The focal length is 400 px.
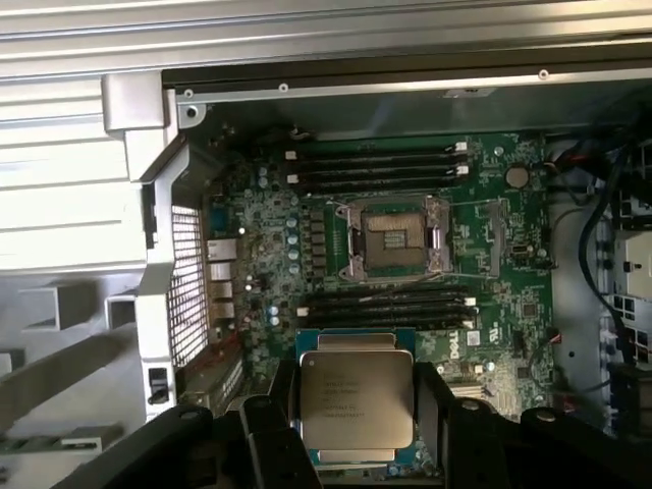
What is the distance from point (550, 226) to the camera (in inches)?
14.97

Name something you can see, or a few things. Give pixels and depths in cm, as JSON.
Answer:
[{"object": "cpu", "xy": [358, 398], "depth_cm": 13.5}, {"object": "empty motherboard socket", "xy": [395, 239], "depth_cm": 36.2}]

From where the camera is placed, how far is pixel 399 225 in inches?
14.20

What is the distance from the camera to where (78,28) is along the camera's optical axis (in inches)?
14.99

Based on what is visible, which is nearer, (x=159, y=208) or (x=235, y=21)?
(x=159, y=208)

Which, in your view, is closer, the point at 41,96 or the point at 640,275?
the point at 640,275

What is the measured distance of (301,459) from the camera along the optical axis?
7.8 centimetres

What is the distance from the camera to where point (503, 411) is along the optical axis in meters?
0.373

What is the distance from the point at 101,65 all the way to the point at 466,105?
33.7 centimetres

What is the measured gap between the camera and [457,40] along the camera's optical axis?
384 mm

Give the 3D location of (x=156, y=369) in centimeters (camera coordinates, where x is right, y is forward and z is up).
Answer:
(-9.1, 21.5, -6.5)

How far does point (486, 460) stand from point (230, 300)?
0.975ft

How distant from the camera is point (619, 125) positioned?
0.356m

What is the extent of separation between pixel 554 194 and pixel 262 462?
1.292 feet

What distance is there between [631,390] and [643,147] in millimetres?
198

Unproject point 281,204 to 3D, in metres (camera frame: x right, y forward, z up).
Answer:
(-0.040, 0.364, 0.041)

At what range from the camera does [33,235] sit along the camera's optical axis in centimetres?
37.8

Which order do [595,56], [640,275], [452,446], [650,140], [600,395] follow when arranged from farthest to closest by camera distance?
[600,395], [650,140], [640,275], [595,56], [452,446]
